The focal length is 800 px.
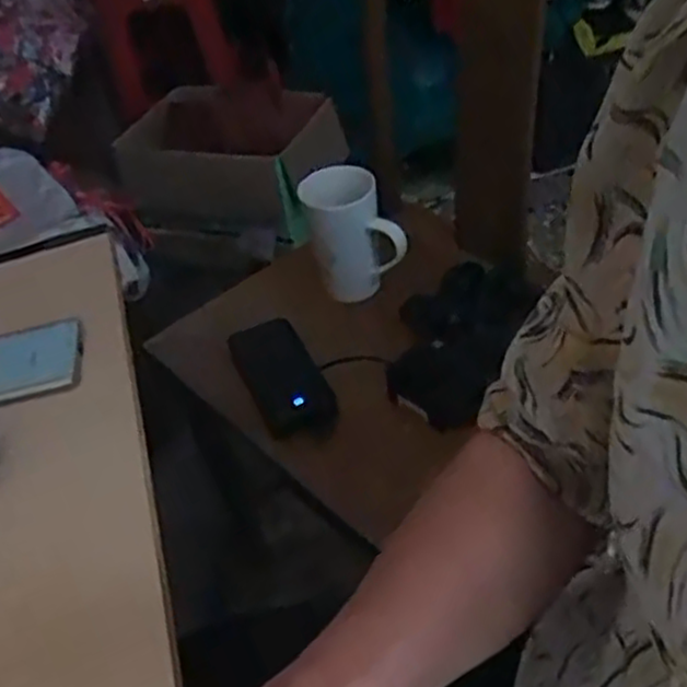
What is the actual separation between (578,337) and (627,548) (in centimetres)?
9.3

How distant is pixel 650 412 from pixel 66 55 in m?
1.44

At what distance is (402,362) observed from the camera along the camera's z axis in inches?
32.61

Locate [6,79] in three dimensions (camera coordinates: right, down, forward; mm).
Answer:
(-580, -455, 1383)

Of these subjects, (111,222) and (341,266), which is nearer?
(341,266)

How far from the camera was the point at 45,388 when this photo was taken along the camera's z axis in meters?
0.62

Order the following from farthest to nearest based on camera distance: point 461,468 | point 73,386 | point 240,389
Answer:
point 240,389, point 73,386, point 461,468

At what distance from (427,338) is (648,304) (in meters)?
0.56

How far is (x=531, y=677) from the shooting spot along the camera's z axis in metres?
0.47

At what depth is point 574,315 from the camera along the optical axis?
352 mm

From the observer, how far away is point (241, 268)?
5.927ft

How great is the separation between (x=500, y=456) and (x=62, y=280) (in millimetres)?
513

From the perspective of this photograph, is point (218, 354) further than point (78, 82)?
No

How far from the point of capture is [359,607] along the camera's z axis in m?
0.32

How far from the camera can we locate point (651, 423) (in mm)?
289

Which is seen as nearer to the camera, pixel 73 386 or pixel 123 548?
pixel 123 548

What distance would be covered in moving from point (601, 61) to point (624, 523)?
78.69 inches

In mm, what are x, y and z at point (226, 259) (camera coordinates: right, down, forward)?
(-257, -185, 1771)

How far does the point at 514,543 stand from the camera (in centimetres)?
36.0

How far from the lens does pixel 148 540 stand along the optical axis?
543 millimetres

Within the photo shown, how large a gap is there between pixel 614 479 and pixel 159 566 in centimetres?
32.6

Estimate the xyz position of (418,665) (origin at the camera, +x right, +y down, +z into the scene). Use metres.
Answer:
(0.030, 0.128, 0.320)

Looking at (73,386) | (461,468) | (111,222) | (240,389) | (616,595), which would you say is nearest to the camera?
(461,468)
